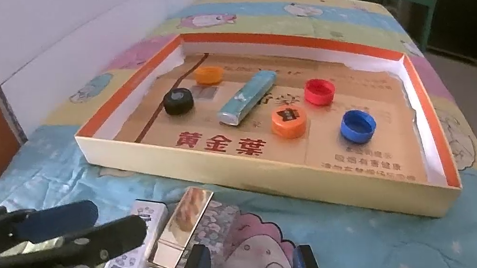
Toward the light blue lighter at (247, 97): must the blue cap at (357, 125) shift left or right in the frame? Left.
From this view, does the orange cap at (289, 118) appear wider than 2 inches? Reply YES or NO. NO.
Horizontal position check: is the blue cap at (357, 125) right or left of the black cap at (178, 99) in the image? Right.
